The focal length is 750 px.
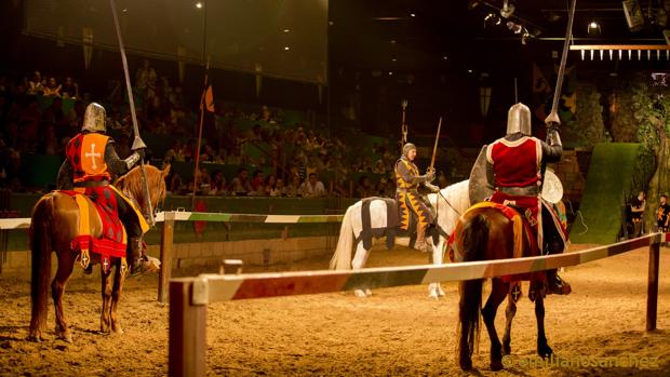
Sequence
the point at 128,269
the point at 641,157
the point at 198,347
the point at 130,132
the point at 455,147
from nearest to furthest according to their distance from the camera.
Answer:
the point at 198,347, the point at 128,269, the point at 130,132, the point at 641,157, the point at 455,147

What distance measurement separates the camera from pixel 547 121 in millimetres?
6344

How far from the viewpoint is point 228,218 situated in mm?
9000

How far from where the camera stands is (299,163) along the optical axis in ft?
56.1

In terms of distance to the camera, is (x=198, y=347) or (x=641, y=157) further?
(x=641, y=157)

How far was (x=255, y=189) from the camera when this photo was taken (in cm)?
1504

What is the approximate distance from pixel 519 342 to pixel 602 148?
17.9m

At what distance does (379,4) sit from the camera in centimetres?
1886

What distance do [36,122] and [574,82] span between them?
1655cm

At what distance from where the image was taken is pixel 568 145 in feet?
77.3

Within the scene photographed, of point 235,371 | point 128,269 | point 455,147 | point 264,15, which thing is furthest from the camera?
point 455,147

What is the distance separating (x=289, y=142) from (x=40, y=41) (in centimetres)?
606

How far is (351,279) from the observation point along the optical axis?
3250 millimetres

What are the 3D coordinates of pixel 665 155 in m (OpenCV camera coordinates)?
(9.72, -0.99, 21.94)

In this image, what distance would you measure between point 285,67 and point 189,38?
8.91ft

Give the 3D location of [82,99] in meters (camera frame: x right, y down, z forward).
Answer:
(-4.71, -1.65, 13.91)

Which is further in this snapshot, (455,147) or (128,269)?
(455,147)

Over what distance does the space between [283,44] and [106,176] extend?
42.5 ft

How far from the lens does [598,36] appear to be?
1593 centimetres

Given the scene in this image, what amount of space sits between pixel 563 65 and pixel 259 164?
1117 cm

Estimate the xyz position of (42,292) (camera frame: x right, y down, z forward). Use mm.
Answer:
(-2298, 816, 5859)

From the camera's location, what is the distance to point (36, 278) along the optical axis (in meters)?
5.85

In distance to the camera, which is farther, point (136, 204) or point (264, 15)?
point (264, 15)
